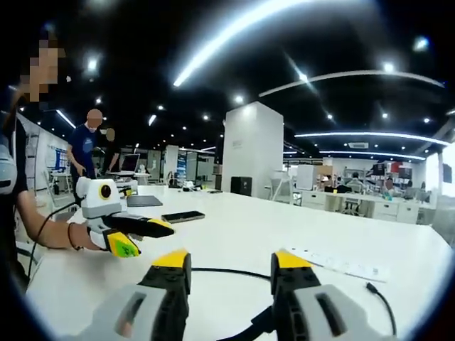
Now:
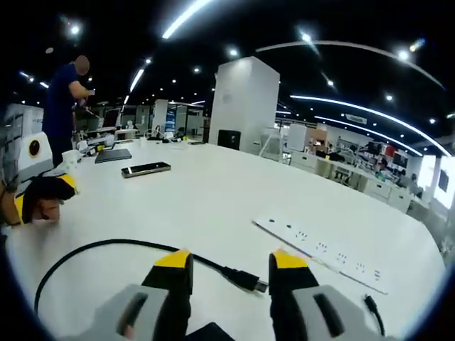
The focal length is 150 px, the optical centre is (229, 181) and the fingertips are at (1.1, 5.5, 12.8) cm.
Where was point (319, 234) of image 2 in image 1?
[329, 251]
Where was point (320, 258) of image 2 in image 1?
[329, 266]
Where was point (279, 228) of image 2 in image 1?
[298, 252]
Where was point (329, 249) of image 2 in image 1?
[336, 260]
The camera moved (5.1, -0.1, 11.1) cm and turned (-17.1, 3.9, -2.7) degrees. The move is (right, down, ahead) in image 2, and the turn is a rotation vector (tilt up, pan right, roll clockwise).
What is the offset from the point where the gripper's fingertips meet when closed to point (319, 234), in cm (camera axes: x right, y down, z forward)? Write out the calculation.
In image 1: (329, 251)
Lens distortion: too large to triangulate
Depth ≈ 22.9 cm
Right of the camera ≈ 16.8 cm
Down from the camera ≈ 9.9 cm
Offset = (right, down, depth) - fingertips = (16.8, 9.9, 22.9) - (1.1, 5.5, 12.8) = (15.7, 4.4, 10.1) cm
Is that point where the fingertips would close? no
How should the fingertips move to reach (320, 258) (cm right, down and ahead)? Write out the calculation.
In image 1: (329, 266)
Lens distortion: too large to triangulate
Depth ≈ 17.1 cm
Right of the camera ≈ 13.7 cm
Down from the camera ≈ 11.5 cm
Offset = (right, down, depth) - fingertips = (13.7, 11.5, 17.1) - (1.1, 5.5, 12.8) = (12.6, 6.0, 4.3) cm
Is that point where the fingertips would close? no
